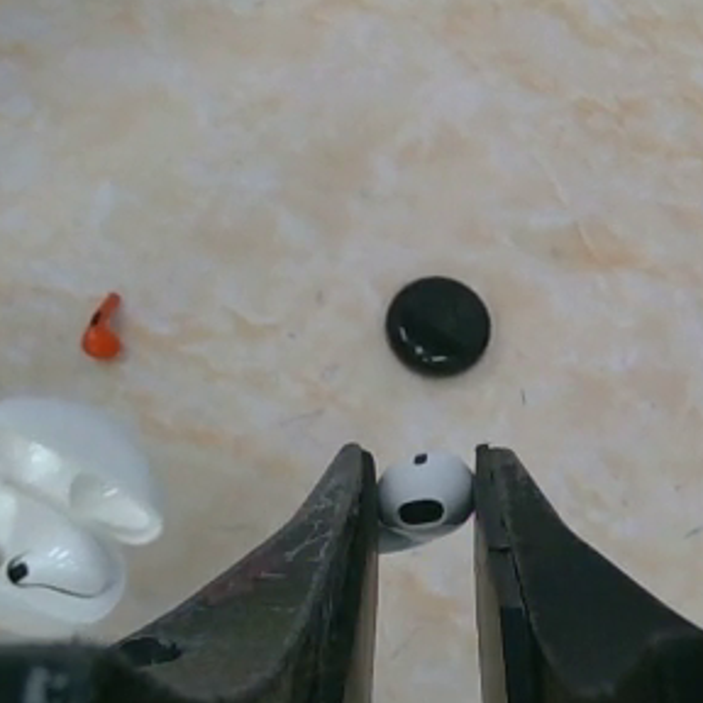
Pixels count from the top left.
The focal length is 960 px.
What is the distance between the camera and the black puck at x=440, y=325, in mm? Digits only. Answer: 436
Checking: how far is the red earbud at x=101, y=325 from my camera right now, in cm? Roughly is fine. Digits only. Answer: 41
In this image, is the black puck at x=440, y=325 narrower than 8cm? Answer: yes
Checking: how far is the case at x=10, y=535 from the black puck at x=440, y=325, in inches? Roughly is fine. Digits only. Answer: 10
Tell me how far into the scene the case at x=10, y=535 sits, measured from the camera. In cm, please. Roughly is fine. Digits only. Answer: 19
